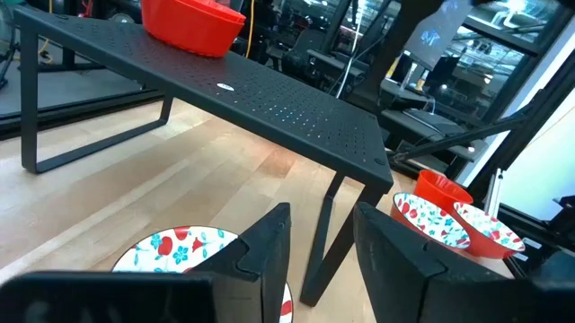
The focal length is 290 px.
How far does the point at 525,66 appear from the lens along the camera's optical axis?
7.303ft

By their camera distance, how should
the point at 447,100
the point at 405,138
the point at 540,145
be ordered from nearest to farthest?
the point at 405,138 → the point at 540,145 → the point at 447,100

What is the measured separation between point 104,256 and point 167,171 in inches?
5.81

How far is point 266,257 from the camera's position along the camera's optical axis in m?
0.06

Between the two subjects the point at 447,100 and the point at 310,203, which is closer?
the point at 310,203

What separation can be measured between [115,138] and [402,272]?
41.9 centimetres

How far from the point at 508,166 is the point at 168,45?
0.69 m

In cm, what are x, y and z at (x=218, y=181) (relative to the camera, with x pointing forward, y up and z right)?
(40.2, -2.3, -9.8)

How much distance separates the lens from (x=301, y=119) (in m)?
0.26

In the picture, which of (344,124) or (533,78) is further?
(533,78)

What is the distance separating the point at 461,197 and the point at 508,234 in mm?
131

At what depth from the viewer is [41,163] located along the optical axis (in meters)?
0.30

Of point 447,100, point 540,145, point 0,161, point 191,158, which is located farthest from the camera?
point 447,100

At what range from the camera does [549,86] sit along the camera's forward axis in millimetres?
552

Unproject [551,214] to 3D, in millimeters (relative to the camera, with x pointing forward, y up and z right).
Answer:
(670, -116, 609)

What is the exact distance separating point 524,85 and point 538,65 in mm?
166

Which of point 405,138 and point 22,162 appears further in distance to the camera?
point 405,138

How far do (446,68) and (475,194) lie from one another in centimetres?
220.6

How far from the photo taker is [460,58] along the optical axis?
2.39m

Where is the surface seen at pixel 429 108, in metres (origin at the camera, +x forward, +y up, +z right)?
(1.309, 0.258, 0.629)

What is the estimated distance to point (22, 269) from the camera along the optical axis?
211 mm

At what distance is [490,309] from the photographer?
1.58 inches

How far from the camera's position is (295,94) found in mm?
341
